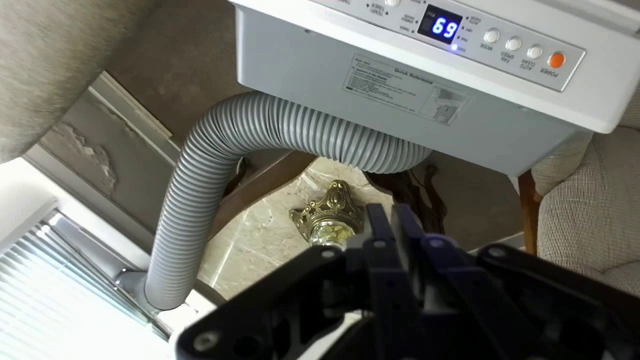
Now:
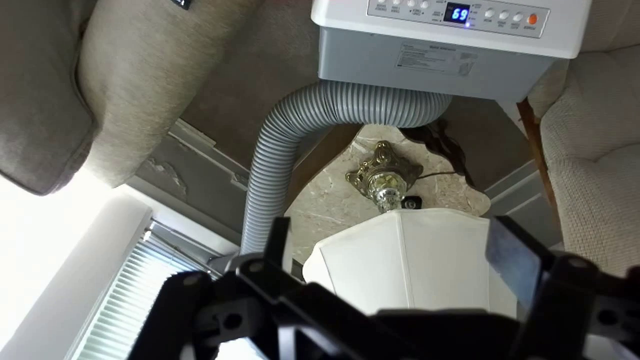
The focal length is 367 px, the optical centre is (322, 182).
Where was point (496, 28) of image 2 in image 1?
[497, 63]
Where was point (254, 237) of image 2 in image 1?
[162, 263]
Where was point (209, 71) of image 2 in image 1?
[113, 43]
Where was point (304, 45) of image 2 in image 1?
hidden
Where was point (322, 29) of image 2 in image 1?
[237, 8]
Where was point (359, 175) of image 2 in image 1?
[303, 216]
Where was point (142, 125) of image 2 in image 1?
[13, 95]
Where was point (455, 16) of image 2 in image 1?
[437, 29]
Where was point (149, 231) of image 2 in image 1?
[46, 225]
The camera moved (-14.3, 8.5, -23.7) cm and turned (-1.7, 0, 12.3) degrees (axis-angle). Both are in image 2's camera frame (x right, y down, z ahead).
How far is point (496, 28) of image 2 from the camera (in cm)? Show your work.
Same point in image 1: (497, 63)
Lens distortion: small
With the camera's turn undone = (497, 63) rotated by (1.7, 0, -12.3) degrees = (468, 16)
Parallax in x = 468 - 496 = -28 px
Pixels from centre = 468 - 322 = 146 px
Depth = (focal length × move right - pixels from centre × move ahead) / parallax = (367 × (-14.3) - 146 × (-23.7)) / (-28) = (-5248.1 - (-3460.2)) / (-28) = -1787.9 / (-28) = 63.9 cm
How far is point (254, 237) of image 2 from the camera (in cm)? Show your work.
Same point in image 1: (162, 263)
Lens distortion: small
With the camera's turn undone = (162, 263) rotated by (1.7, 0, -12.3) degrees = (183, 284)
Parallax in x = 183 - 254 = -71 px
Pixels from centre = 183 - 322 = -139 px
Depth = (focal length × move right - pixels from centre × move ahead) / parallax = (367 × (-14.3) - (-139) × (-23.7)) / (-71) = (-5248.1 - 3294.3) / (-71) = -8542.4 / (-71) = 120.3 cm
